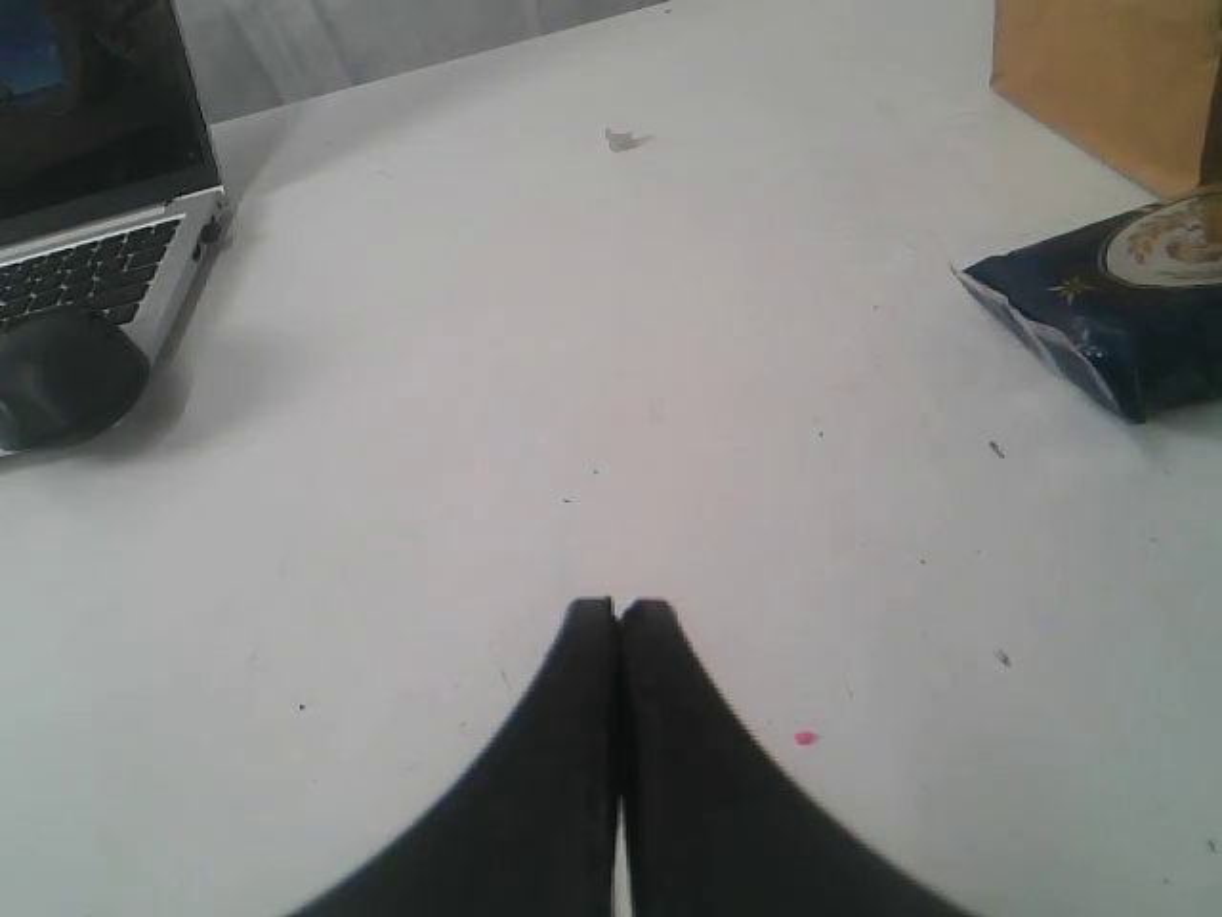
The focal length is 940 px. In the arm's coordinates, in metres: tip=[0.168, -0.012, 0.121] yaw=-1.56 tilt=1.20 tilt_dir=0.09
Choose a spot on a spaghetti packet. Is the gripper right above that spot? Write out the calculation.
Spaghetti packet: pixel (1117, 314)
Going straight down, the gripper lands: below the picture
Offset right in the picture ≈ 0.139 m
Offset up in the picture ≈ 0.173 m
Picture right, in the arm's axes = (cos(yaw), sin(yaw)) = (cos(-1.56), sin(-1.56)) = (0.011, -1.000)
Picture up, in the arm's axes = (-sin(yaw), cos(yaw)) = (1.000, 0.011)
Move = offset right · picture right + offset up · picture up = 0.139 · (0.011, -1.000) + 0.173 · (1.000, 0.011) = (0.175, -0.137) m
Goal = tip + move = (0.168, -0.012) + (0.175, -0.137) = (0.343, -0.149) m
Length of the move = √(0.175² + (-0.137)²) = 0.222 m
Lined up (within 0.02 m)? 0.222 ≥ 0.02, so no
